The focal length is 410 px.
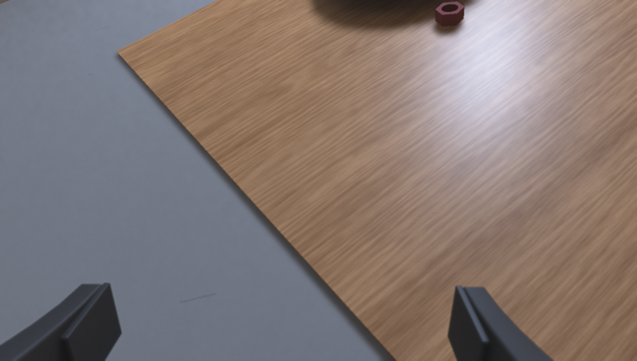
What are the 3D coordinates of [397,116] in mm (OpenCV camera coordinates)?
(43, -35, 223)

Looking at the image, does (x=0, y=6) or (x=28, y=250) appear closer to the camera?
(x=28, y=250)

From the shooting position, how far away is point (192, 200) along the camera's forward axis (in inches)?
8.52

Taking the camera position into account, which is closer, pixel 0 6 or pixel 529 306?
pixel 529 306

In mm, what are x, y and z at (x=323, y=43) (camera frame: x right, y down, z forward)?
(3, -97, 291)

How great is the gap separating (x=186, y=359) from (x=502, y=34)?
24.9 cm

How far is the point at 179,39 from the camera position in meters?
0.344

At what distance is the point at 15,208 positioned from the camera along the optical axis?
243mm

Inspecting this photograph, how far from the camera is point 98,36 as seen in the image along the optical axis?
0.391m

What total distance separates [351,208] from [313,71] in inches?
4.69

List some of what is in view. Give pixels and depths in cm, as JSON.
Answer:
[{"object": "nut", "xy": [449, 13], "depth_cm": 26.6}]

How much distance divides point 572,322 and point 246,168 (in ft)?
0.521

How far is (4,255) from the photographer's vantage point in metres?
0.218

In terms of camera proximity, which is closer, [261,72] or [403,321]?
[403,321]

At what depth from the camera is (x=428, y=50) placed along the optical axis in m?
0.258

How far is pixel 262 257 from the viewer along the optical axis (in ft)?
0.600

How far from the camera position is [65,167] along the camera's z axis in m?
0.260
